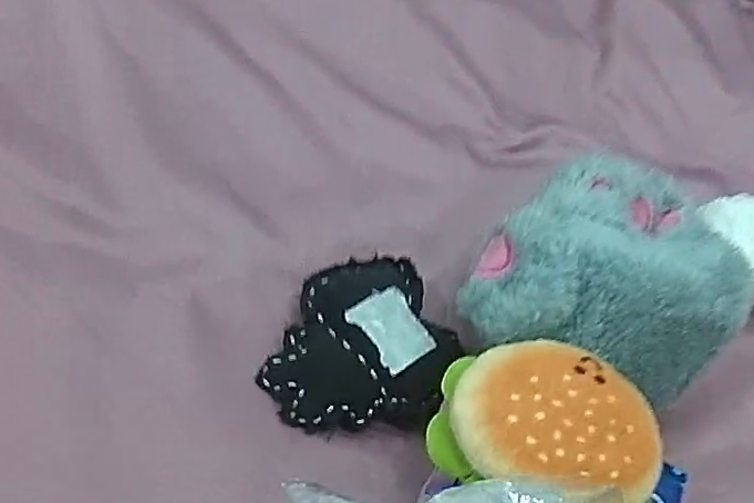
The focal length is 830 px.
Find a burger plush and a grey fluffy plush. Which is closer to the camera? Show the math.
Burger plush: at (551, 433), depth ≈ 20.9 cm
Grey fluffy plush: at (596, 278), depth ≈ 23.5 cm
Depths: 20.9 < 23.5
Answer: burger plush
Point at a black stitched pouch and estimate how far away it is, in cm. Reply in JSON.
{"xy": [352, 345], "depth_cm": 24.7}
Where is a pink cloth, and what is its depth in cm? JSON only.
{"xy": [53, 112], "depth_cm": 26.0}
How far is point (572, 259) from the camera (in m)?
0.235
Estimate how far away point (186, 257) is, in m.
0.254
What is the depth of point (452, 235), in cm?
29.7
